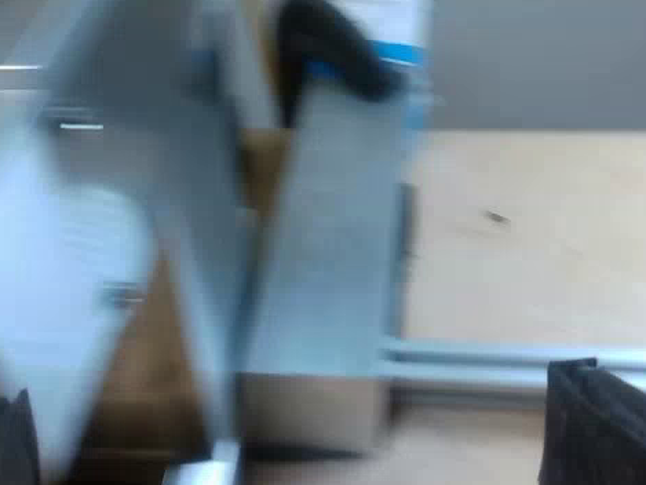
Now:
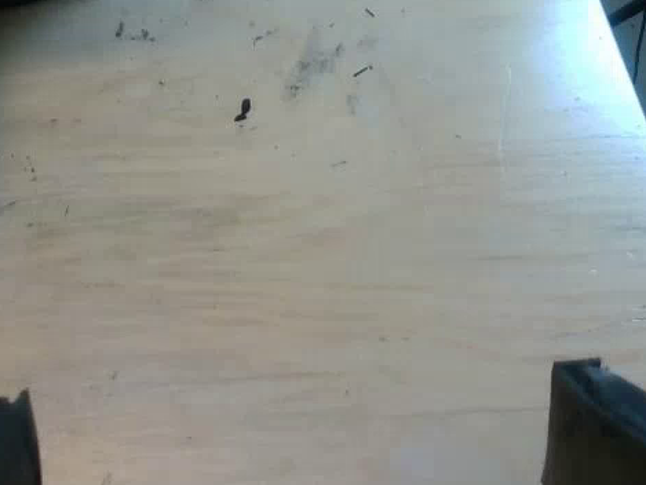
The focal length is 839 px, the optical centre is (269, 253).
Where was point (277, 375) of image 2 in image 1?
out of view
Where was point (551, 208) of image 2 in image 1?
out of view
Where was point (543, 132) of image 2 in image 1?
out of view
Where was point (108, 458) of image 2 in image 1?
out of view
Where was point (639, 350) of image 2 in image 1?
out of view
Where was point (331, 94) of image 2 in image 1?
out of view
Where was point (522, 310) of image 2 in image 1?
out of view
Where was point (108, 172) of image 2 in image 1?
out of view
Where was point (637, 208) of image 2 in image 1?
out of view
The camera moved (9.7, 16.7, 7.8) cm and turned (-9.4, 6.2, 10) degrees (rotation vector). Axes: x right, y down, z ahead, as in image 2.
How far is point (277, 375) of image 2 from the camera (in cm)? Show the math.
Match in image 1: out of view, so can't triangulate
Estimated depth: about 30.0 cm
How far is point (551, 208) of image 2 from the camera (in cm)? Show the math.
Match in image 1: out of view, so can't triangulate
Estimated depth: about 32.5 cm
